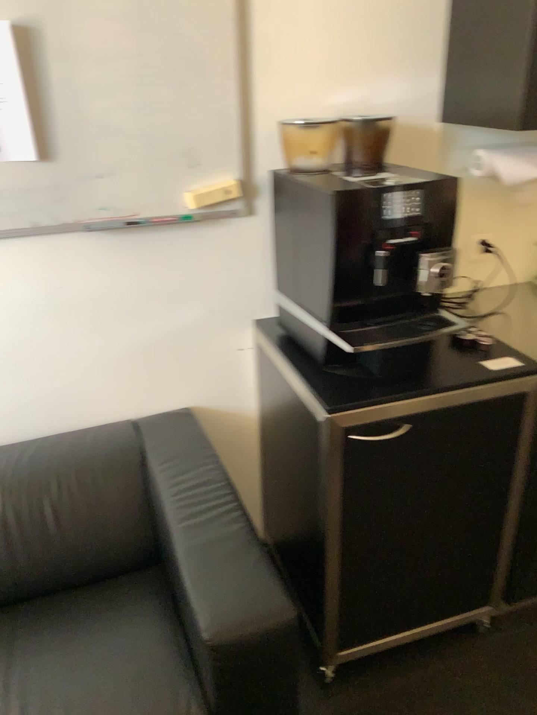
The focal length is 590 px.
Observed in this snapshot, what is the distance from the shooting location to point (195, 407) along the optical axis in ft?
6.21

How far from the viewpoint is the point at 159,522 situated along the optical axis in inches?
58.6

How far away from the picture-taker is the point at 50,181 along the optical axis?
58.0 inches

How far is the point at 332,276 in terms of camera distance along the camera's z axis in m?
1.34

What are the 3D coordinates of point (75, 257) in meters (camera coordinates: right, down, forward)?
(-0.51, -0.25, 1.58)

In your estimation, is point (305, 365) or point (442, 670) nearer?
point (305, 365)

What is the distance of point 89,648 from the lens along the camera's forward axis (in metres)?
1.33

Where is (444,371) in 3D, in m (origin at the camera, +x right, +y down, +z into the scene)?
(0.44, 0.05, 1.48)

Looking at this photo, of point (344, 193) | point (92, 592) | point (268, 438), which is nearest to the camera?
point (344, 193)

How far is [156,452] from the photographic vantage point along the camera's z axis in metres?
1.60

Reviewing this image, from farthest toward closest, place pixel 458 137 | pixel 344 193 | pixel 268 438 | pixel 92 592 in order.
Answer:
pixel 268 438, pixel 458 137, pixel 92 592, pixel 344 193

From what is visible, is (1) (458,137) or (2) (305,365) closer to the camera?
(2) (305,365)

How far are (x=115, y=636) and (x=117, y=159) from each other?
1.15 m

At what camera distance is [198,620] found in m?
1.13

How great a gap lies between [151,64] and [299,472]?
136cm

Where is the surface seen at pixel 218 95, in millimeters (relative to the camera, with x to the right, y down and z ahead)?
(-126, -655, 1521)

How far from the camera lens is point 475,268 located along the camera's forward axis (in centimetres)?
202

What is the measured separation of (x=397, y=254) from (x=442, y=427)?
17.4 inches

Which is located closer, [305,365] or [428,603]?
[305,365]

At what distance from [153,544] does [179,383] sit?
0.48m

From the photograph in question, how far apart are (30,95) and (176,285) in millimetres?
596

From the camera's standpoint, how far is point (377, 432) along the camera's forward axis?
4.62 feet

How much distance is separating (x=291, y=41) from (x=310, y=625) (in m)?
1.66
